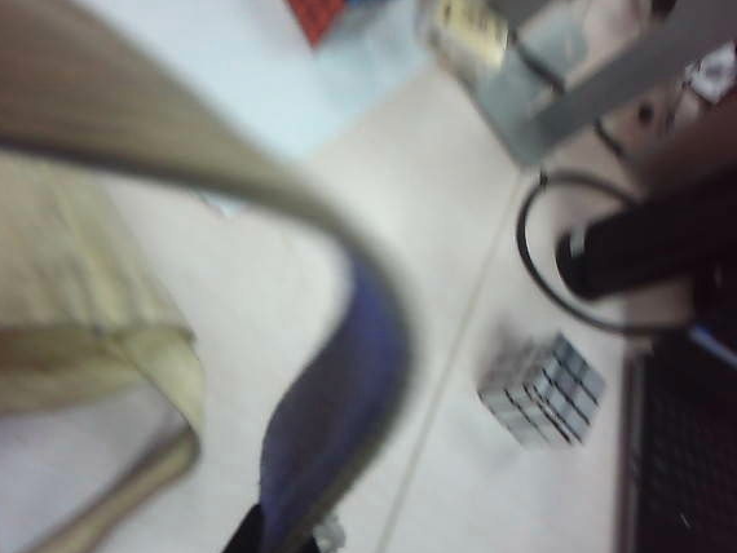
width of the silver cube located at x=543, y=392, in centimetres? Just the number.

8.2

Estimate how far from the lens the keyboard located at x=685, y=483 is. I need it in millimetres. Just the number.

534

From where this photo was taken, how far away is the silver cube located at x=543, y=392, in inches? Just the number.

16.8

